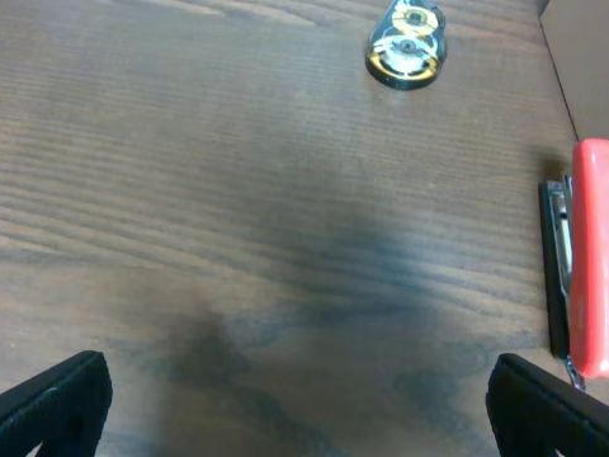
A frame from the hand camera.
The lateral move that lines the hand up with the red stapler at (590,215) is 5 in right.
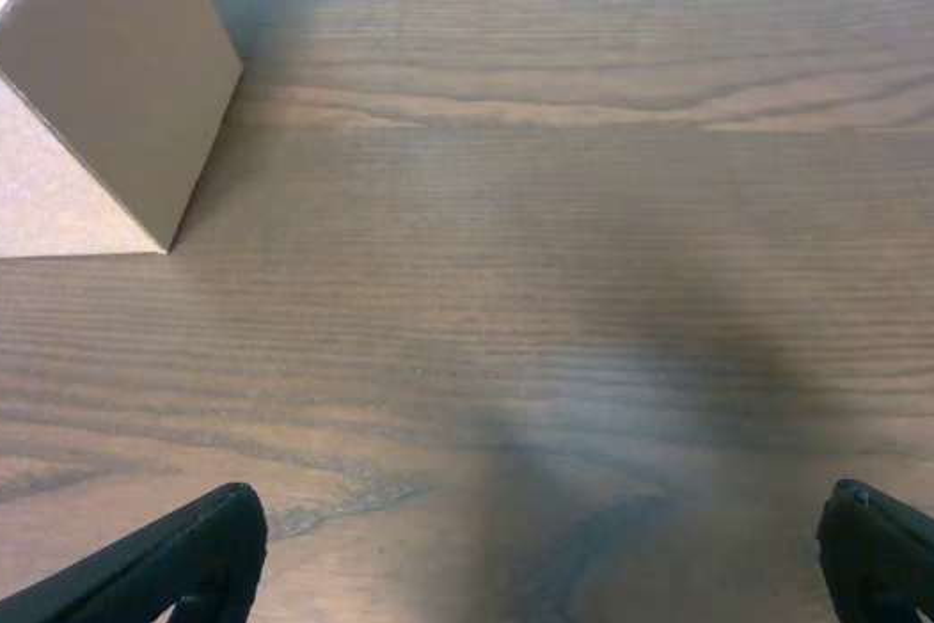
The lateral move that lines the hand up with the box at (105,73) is 6 in left.
